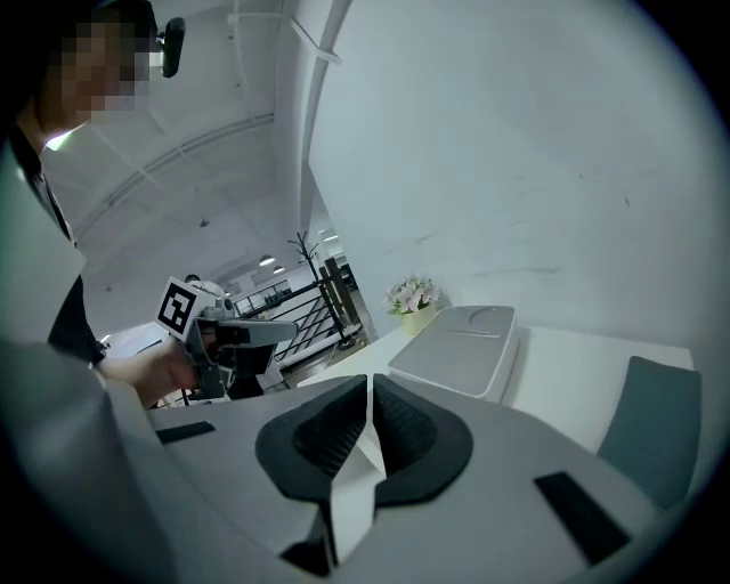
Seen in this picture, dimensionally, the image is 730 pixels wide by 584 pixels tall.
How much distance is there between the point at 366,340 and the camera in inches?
103.33

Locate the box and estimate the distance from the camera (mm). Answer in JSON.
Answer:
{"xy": [460, 343], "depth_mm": 300}

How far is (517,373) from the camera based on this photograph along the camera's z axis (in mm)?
250

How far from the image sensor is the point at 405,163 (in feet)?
1.662

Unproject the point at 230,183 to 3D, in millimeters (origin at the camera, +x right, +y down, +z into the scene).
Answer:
(-2697, -2133, 2555)

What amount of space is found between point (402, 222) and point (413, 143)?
0.993 ft

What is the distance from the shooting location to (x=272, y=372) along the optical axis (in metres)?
1.835

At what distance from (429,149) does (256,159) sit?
3.545m

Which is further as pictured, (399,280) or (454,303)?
(399,280)

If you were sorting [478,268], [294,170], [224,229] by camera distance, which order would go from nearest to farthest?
[478,268] < [294,170] < [224,229]

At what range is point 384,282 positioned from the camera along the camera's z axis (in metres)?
1.051

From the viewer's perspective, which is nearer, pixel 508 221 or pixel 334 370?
pixel 508 221

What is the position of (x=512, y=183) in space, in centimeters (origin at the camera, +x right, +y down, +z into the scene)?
(31.5, -23.2, 26.8)

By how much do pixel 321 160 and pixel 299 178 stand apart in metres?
0.757

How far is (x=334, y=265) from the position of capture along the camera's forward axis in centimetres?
272.1

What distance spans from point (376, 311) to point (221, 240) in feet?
18.361

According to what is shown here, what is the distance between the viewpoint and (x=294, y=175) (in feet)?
5.910

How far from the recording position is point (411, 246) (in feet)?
2.251
